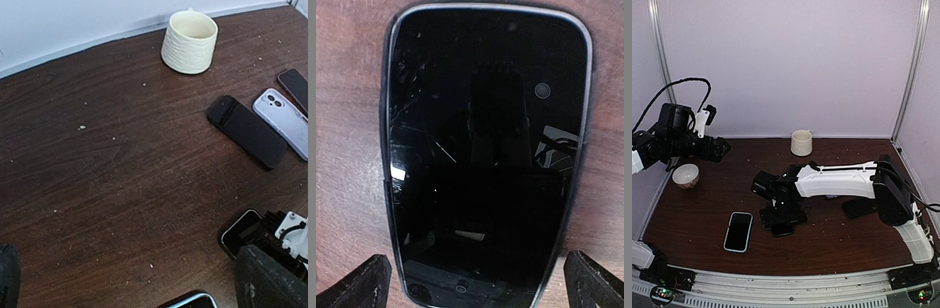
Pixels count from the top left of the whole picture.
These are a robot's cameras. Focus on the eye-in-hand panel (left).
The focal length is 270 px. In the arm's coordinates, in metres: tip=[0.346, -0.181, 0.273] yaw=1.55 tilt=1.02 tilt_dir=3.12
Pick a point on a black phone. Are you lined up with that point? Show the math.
Black phone: at (247, 131)
Going straight down, the gripper lands at: (126, 279)
Offset right in the image ≈ 0.204 m
Offset up in the image ≈ 0.223 m
Image right, in the arm's axes = (cos(yaw), sin(yaw)) = (cos(1.55), sin(1.55)) = (0.021, 1.000)
Image up, in the arm's axes = (-sin(yaw), cos(yaw)) = (-1.000, 0.021)
Move = offset right × image right + offset up × image up = 0.204 × (0.021, 1.000) + 0.223 × (-1.000, 0.021) = (-0.219, 0.209) m
Goal = tip + move = (0.346, -0.181) + (-0.219, 0.209) = (0.127, 0.028) m
Distance to move = √((-0.219)² + 0.209²) = 0.303 m
Lined up (within 0.02 m)? 0.303 ≥ 0.02, so no
